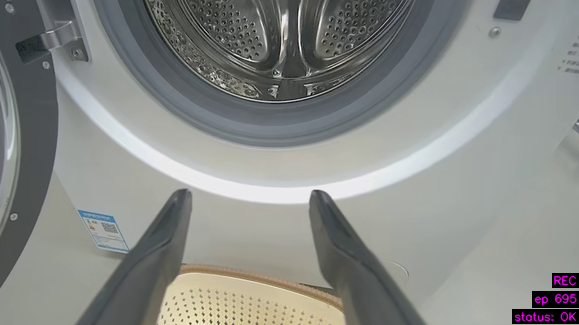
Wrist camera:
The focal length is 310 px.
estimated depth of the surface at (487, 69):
28.2cm
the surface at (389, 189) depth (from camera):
36.4cm
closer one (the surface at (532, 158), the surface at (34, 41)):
The surface at (34, 41)
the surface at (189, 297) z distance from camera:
42.4cm
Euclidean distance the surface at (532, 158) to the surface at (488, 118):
6.9cm
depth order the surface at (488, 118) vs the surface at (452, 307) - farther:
The surface at (452, 307)
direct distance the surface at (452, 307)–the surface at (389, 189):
33.4cm
